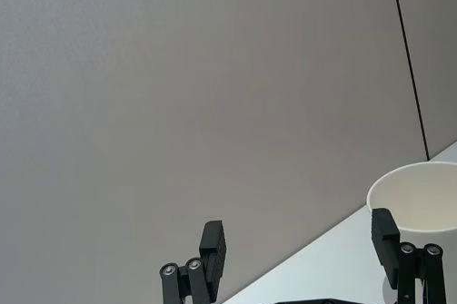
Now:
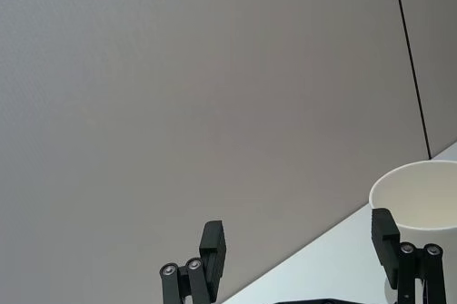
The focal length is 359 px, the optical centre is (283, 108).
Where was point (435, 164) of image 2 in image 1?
[433, 166]
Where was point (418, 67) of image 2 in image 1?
[416, 68]
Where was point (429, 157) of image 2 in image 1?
[427, 158]
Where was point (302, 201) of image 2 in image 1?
[300, 202]
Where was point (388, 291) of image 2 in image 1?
[387, 291]
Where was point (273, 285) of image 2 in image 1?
[273, 285]
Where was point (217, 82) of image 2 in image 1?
[216, 83]
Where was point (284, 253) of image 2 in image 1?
[283, 254]
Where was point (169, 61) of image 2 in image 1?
[167, 62]
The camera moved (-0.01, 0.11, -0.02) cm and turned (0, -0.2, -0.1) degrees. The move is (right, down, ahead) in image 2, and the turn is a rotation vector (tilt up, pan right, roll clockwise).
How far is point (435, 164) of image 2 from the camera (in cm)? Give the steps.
Match in image 1: (433, 166)
Lens distortion: small
With the camera's turn undone = (433, 166) rotated by (0, 0.2, 0.1) degrees = (434, 166)
Parallax in y = 166 − 164 = 2 px, too small to triangulate
Depth ≈ 28.9 cm
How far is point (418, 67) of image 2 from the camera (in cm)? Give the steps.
Match in image 1: (416, 68)
Lens distortion: small
With the camera's turn undone = (416, 68) rotated by (0, 0.2, 0.1) degrees = (417, 68)
Parallax in x = 417 − 418 = -1 px, too small to triangulate
Depth ≈ 47.0 cm
